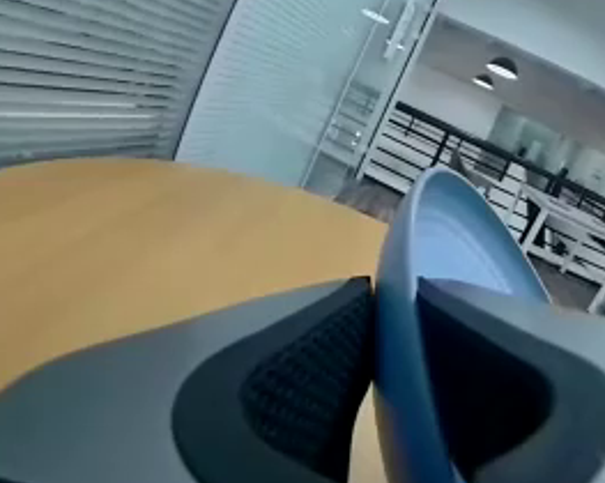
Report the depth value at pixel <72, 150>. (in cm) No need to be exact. 58 cm
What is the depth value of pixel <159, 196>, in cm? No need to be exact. 58 cm
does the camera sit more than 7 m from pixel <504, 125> No
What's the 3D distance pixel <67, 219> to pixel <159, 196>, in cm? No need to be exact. 17 cm
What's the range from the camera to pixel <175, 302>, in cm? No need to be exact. 42 cm
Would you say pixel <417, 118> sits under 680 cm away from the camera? Yes
